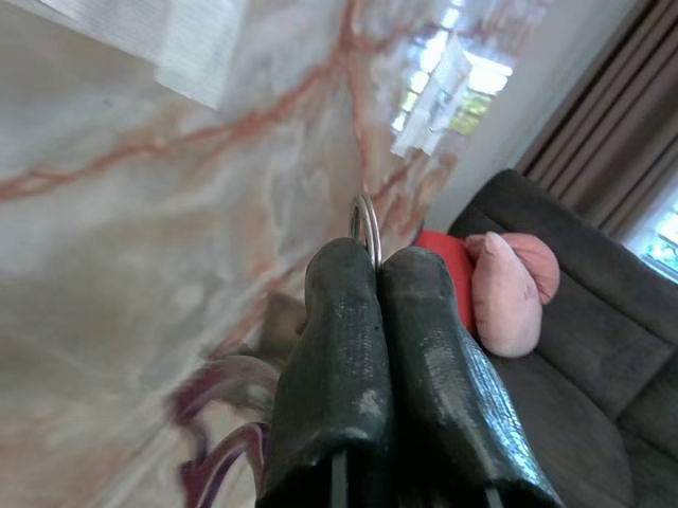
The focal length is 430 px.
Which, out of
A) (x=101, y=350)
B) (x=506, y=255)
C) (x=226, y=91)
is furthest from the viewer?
(x=506, y=255)

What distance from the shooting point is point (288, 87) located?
0.778ft

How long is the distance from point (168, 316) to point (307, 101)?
0.522 ft

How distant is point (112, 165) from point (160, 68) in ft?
0.148

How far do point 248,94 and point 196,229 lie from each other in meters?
0.080

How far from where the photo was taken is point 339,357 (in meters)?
0.059

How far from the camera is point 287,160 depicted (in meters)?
0.274

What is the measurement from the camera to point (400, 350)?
6.4 centimetres

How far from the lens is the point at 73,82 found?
5.89 inches

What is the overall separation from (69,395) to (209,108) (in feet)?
0.577

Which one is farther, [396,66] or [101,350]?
[396,66]

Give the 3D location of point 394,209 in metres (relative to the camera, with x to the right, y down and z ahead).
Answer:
(0.059, -0.053, 0.491)

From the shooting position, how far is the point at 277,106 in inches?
9.37

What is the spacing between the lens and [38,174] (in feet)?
0.520

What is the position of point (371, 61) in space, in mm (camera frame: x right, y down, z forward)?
(19, -131, 288)

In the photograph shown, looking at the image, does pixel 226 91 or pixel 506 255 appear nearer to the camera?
pixel 226 91

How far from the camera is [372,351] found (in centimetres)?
6.0
